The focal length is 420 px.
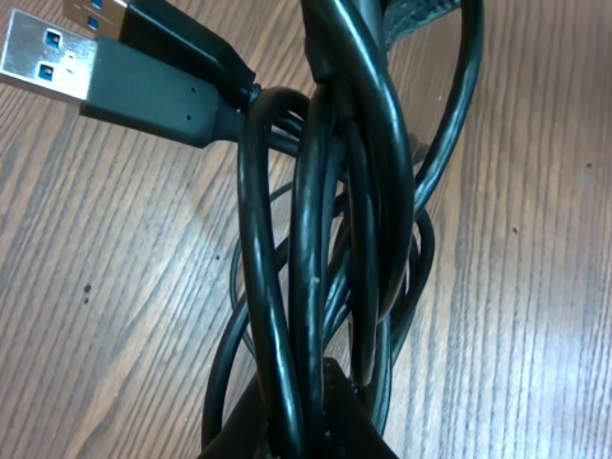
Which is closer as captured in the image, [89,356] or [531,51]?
[89,356]

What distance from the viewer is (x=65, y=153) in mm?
271

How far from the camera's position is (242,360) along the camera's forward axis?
0.244 m

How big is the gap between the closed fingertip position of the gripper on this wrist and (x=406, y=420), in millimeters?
178

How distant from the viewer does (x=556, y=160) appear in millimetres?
300

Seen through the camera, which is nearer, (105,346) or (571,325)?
(105,346)

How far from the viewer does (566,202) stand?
0.291m

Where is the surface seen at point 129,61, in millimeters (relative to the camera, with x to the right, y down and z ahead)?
(-33, -32, 78)

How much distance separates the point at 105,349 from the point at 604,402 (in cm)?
30.7

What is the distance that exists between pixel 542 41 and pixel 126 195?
1.103 ft

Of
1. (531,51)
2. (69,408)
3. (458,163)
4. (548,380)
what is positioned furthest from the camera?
(531,51)

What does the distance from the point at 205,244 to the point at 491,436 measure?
20.9 centimetres

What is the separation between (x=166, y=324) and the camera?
0.247 m

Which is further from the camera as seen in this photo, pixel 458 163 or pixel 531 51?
pixel 531 51

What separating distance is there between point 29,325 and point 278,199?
16.5 centimetres

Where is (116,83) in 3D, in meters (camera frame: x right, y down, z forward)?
(-0.035, -0.027, 0.077)

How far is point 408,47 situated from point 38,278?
300 mm

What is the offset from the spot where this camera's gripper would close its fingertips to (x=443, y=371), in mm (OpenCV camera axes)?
(84, 53, 158)

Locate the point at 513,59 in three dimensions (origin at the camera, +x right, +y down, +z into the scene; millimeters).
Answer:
(162, -133, 321)

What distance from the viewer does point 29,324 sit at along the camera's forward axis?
0.241 meters

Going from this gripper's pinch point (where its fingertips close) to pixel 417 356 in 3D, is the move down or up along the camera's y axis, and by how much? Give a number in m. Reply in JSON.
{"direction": "down", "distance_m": 0.044}

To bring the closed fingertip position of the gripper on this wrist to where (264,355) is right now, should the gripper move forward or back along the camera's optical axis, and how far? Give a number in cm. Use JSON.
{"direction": "back", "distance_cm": 3.4}

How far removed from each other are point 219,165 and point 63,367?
0.153m

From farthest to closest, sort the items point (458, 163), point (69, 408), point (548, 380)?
point (458, 163) > point (548, 380) > point (69, 408)

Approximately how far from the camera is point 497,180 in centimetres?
29.1

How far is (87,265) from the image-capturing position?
25.2cm

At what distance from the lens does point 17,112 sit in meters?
0.276
